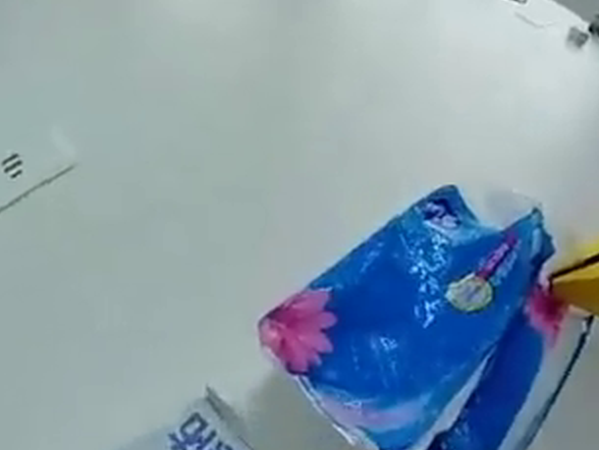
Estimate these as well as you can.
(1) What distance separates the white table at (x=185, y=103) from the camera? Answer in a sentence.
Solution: It's 28.8cm away.
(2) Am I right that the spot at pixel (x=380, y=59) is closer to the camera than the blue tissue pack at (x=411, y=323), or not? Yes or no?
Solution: no
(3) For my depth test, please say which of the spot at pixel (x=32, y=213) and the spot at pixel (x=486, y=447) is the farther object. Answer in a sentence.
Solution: The spot at pixel (x=32, y=213) sits farther back.
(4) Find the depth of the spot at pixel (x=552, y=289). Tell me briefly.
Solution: Looks like 16.5cm.
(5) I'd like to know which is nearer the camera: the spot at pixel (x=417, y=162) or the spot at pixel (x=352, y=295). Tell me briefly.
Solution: the spot at pixel (x=352, y=295)
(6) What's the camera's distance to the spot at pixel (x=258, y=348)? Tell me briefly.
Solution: About 17.6cm.
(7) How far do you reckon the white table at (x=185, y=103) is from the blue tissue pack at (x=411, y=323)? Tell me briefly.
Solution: Close to 22.7cm.
